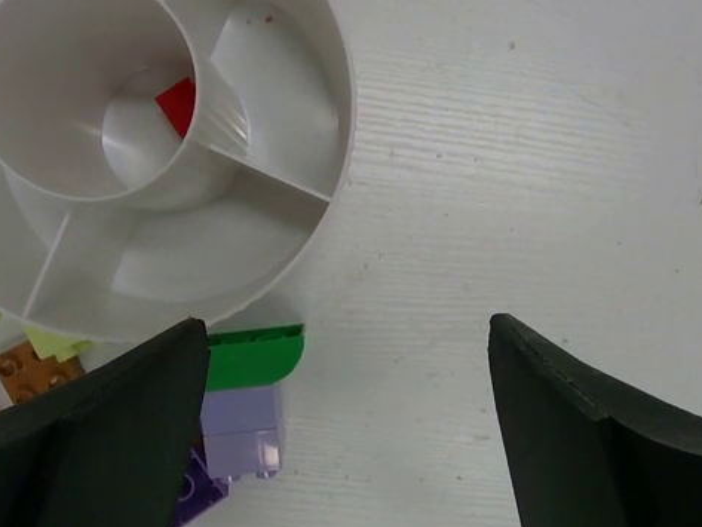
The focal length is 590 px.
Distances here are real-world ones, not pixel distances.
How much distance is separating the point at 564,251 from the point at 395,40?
13.2 cm

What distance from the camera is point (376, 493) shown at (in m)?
0.29

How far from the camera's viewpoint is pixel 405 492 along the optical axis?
11.49 inches

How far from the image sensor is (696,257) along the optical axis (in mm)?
291

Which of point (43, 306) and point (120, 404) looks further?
point (43, 306)

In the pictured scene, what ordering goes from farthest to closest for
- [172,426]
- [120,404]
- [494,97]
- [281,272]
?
1. [494,97]
2. [281,272]
3. [172,426]
4. [120,404]

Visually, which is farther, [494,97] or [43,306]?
[494,97]

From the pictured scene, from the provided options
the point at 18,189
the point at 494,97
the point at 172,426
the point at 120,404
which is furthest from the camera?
the point at 494,97

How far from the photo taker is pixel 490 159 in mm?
283

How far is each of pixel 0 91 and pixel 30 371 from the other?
147 millimetres

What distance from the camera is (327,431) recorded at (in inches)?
11.33

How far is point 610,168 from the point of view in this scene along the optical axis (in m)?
0.29

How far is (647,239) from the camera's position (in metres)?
0.29

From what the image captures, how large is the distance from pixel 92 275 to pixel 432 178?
0.511 ft

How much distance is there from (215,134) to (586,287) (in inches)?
7.78

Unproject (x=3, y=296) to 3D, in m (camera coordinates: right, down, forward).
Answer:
(-0.111, 0.010, 0.189)

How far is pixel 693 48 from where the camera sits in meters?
0.28

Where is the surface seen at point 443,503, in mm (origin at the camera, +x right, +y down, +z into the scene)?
(46, 120, 293)

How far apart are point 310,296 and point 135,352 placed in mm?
166

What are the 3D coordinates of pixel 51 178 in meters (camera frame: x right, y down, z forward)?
(-0.088, -0.025, 0.173)

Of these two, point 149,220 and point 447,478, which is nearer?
point 149,220

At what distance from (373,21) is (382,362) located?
0.16 metres

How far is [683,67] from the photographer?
28.5 cm
